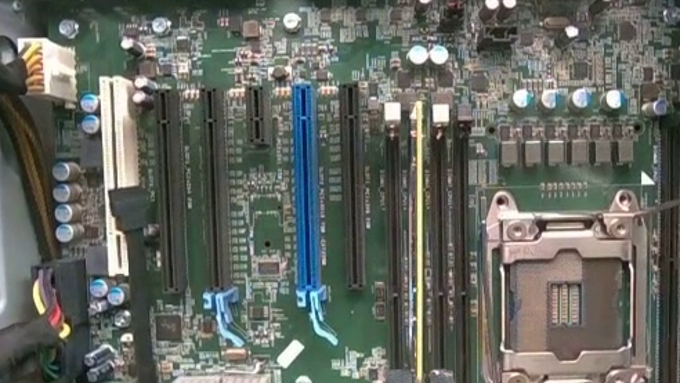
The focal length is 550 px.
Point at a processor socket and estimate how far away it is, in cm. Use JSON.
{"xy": [564, 282], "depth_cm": 24.8}
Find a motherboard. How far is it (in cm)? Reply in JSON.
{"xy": [402, 174], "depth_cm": 24.6}
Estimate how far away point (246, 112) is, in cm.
24.1
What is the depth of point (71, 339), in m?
0.236
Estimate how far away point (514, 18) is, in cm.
24.3
